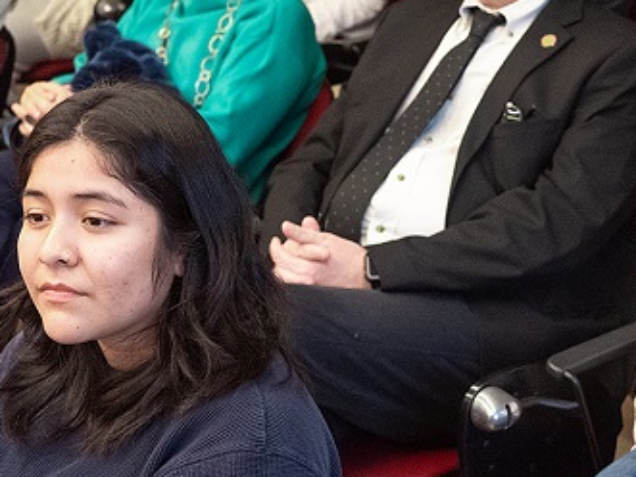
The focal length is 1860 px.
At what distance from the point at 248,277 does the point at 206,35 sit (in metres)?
1.53

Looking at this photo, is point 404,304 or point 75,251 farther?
point 404,304

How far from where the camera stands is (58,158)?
70.1 inches

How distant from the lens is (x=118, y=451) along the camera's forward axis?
1.77m

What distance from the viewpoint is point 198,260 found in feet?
5.85

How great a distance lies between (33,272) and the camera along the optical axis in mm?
1778

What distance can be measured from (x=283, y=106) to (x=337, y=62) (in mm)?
974

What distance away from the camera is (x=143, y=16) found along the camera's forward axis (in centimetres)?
343

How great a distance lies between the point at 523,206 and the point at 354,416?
1.34ft

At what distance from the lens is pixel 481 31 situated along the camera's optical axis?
2.97 meters

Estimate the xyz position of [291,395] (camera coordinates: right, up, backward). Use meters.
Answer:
(-0.03, -0.15, -1.76)

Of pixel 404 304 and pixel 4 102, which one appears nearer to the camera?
pixel 404 304

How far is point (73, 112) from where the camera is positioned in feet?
5.93

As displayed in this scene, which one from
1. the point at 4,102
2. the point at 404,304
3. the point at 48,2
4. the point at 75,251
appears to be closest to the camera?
the point at 75,251

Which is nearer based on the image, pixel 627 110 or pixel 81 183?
pixel 81 183

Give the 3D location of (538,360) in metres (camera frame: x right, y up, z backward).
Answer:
(0.33, -0.18, -2.74)

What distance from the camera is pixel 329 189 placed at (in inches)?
120

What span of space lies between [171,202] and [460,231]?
105cm

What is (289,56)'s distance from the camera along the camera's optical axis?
128 inches

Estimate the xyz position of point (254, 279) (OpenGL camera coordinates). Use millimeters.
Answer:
(-62, -40, -1823)

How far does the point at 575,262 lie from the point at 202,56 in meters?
0.85

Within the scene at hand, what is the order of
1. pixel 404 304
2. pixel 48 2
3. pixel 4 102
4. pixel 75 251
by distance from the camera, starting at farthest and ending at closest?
pixel 48 2
pixel 4 102
pixel 404 304
pixel 75 251

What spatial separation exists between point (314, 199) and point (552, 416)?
0.71 m
